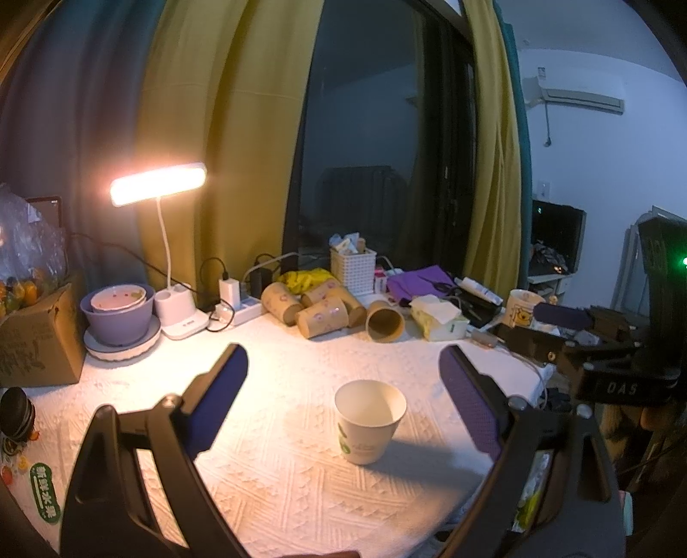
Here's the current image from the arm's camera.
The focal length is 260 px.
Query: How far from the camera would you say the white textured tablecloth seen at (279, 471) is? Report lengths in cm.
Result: 21.5 cm, roughly.
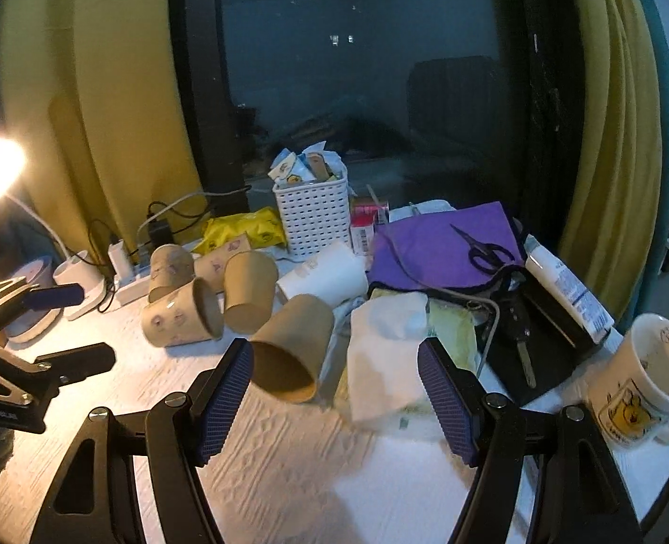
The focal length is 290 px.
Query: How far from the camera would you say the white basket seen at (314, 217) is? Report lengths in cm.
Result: 39.6 cm, roughly.
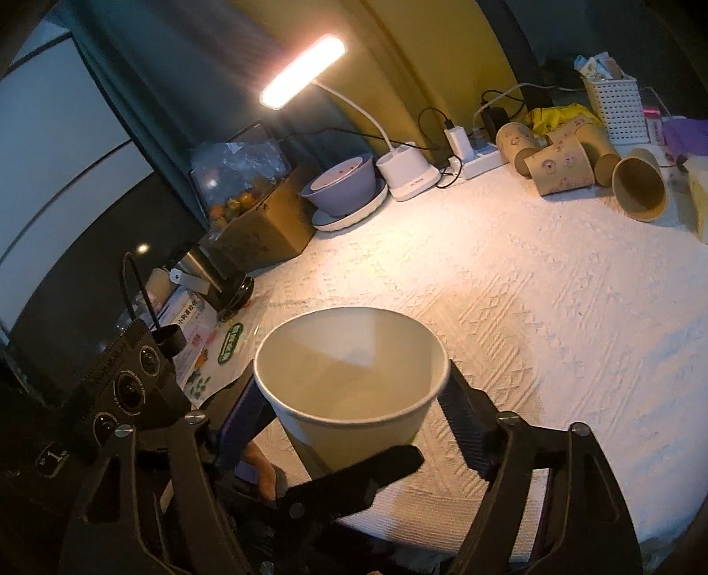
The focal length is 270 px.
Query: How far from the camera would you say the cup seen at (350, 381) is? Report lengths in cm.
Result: 12.9 cm, roughly.
